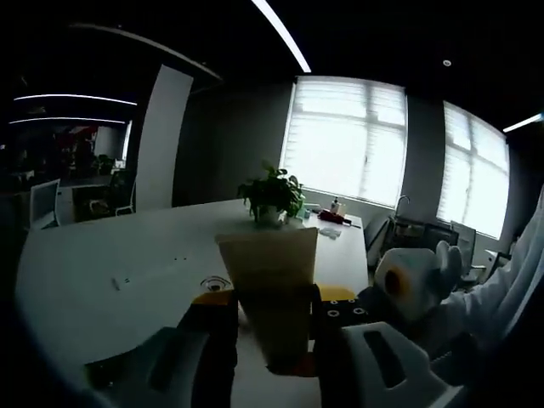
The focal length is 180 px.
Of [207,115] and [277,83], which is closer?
[277,83]

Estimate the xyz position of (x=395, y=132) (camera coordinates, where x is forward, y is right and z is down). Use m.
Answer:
(1.914, 1.656, -0.986)

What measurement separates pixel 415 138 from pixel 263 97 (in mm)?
2450

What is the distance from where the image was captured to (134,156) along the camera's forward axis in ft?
6.784

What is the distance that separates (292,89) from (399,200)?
2286mm

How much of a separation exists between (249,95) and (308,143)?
4.724 feet

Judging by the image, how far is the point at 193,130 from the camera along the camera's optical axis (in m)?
3.342

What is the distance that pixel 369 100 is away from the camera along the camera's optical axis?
6.606 feet

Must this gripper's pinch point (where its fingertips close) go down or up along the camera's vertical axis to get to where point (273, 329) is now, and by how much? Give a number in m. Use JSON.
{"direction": "down", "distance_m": 0.039}

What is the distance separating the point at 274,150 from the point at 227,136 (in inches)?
39.05

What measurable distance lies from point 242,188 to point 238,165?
79.66 inches

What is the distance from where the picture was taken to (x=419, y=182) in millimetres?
1774

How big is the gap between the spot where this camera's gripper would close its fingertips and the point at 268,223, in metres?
0.953

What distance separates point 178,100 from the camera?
2.366 m

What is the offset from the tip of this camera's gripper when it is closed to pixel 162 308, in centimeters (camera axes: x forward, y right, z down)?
(17.7, -25.7, 19.0)

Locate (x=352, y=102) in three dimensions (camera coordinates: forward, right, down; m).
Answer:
(2.132, 1.120, -1.474)

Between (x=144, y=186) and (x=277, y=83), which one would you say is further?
(x=277, y=83)

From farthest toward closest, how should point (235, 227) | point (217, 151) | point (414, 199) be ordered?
point (217, 151) → point (414, 199) → point (235, 227)

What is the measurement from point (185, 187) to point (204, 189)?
0.592 metres

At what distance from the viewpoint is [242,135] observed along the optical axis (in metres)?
2.874

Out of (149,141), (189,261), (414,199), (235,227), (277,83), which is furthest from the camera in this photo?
(277,83)

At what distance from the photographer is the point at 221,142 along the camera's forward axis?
305.7 centimetres

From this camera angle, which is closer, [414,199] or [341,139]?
[414,199]

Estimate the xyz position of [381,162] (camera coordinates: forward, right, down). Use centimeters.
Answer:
(206.8, 142.6, -55.3)

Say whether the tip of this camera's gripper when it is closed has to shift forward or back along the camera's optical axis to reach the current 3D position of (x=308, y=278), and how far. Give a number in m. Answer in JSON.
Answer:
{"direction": "back", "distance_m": 0.024}

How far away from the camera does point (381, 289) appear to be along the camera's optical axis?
14.3cm

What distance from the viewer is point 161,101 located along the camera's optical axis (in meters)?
2.083
